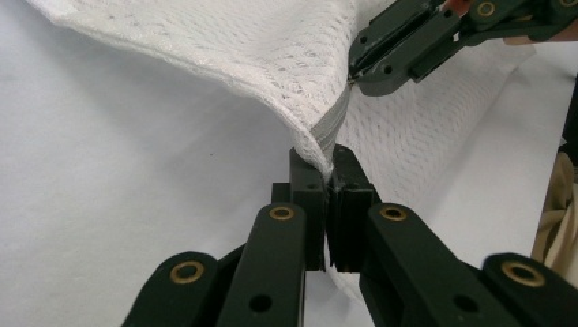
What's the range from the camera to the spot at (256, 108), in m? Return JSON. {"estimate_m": 0.144}
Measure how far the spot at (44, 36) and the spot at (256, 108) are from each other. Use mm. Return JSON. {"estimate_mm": 93}
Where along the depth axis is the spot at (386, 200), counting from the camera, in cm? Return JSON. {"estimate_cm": 15.3}
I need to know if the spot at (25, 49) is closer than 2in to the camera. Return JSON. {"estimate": false}
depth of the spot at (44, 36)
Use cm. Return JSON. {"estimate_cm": 12.2}
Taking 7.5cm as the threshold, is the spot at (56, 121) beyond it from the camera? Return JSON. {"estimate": true}
